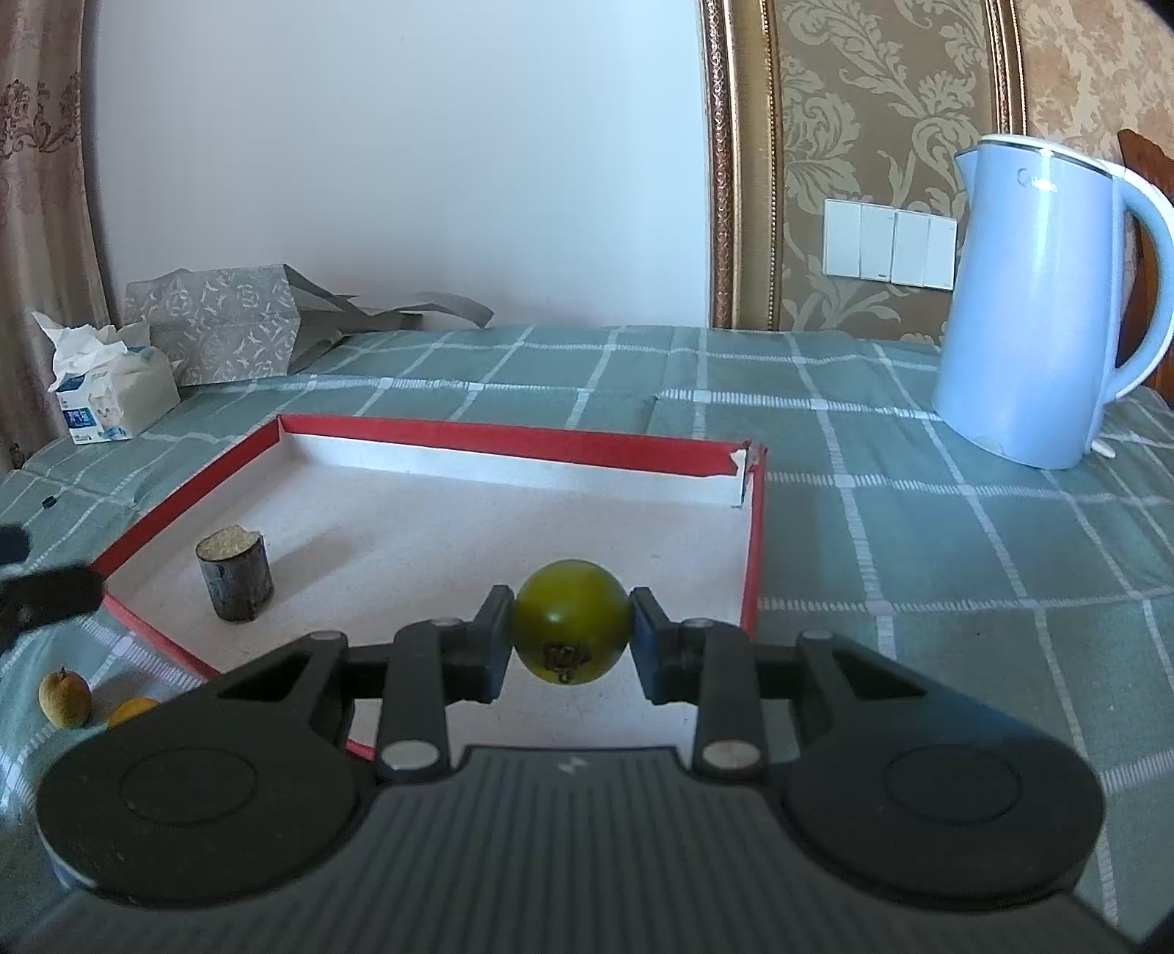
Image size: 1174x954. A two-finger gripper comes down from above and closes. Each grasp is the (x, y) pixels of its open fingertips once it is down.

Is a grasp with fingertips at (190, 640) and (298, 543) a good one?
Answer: Yes

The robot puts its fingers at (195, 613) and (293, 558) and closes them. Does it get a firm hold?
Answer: Yes

